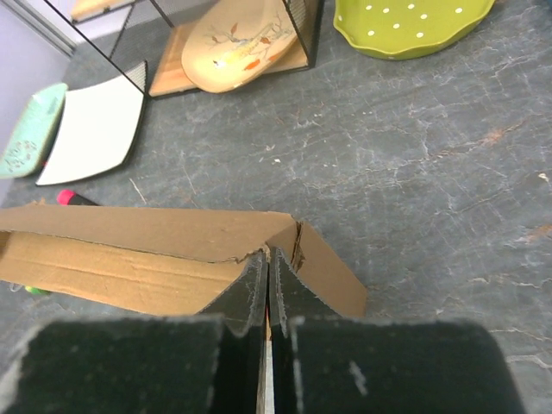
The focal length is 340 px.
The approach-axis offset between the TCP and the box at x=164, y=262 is 1.0 inches.
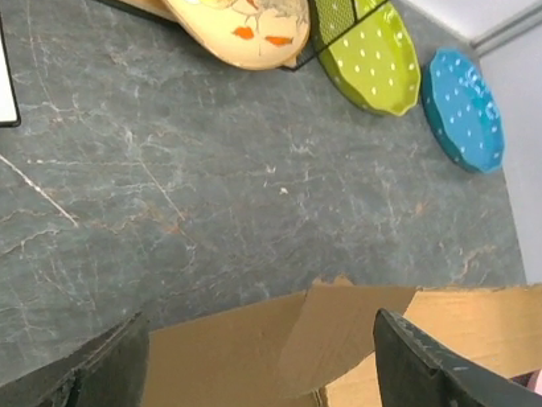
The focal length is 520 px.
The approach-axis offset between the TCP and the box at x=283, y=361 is 0.9 inches.
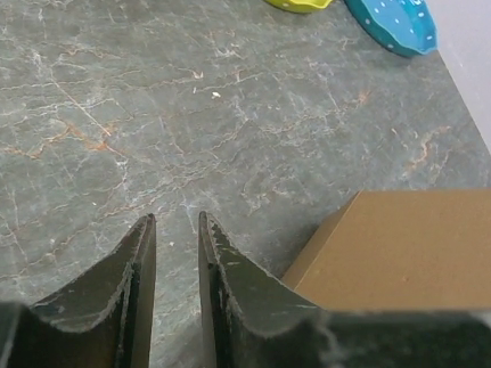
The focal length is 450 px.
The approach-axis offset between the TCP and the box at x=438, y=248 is 2.4 inches.
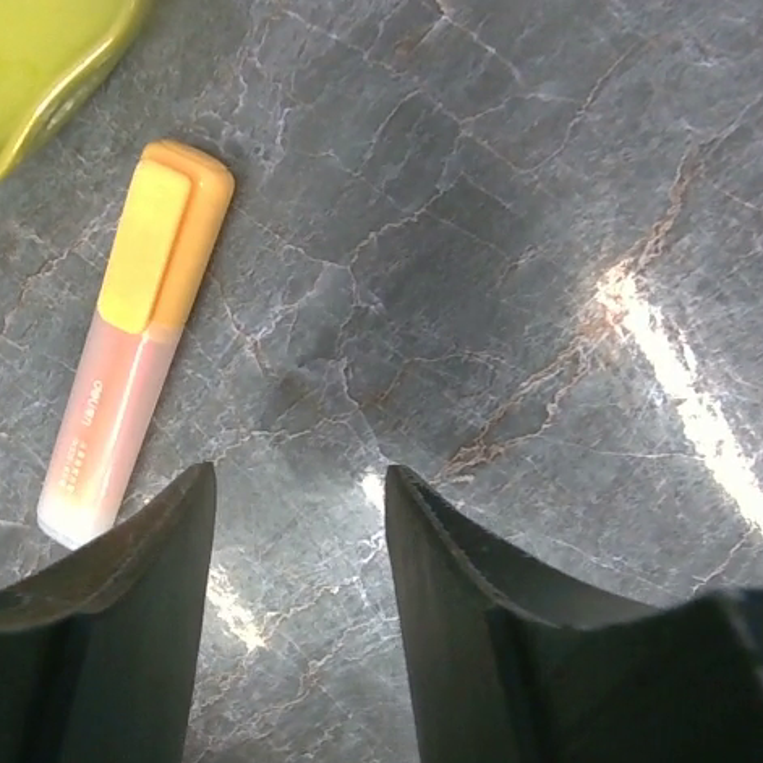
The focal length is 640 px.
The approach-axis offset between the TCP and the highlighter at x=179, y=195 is 1.7 inches.
